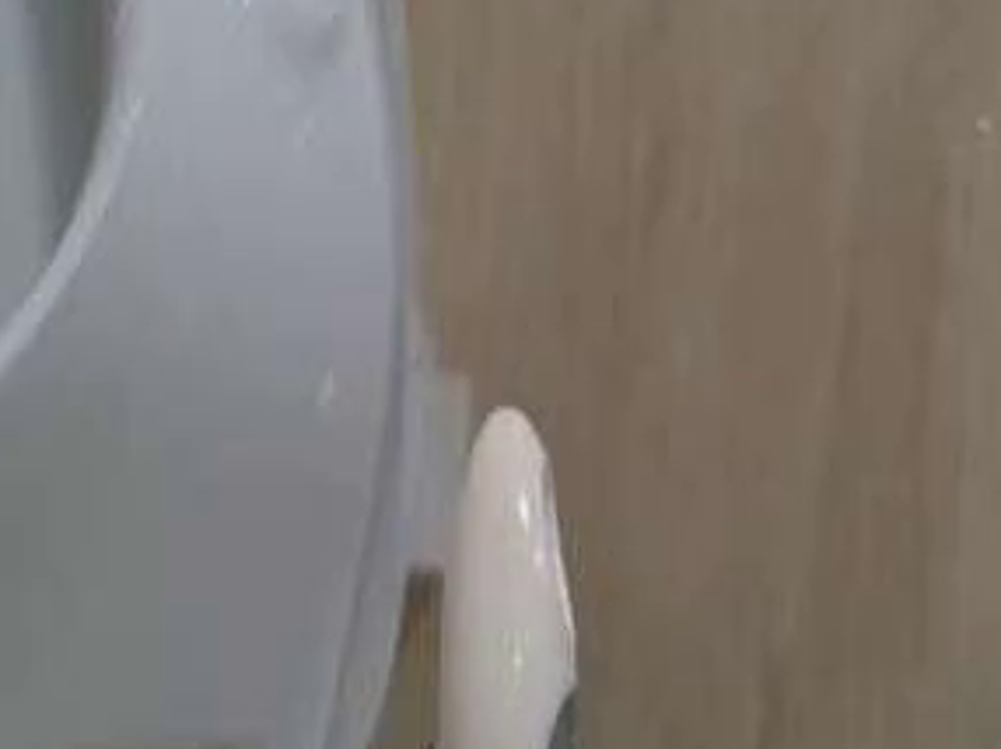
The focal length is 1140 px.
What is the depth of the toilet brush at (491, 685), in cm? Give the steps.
True span ≈ 2.3 cm
Edges: (438, 683), (574, 690)
Span in pixels = sqrt((574 - 438)^2 + (690 - 683)^2) = 136 px
Depth = focal length * true span / span in pixels = 1140 * 2.3 / 136 = 19.3 cm
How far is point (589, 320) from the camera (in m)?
0.612
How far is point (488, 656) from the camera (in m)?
0.190
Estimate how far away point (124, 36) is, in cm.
26.2
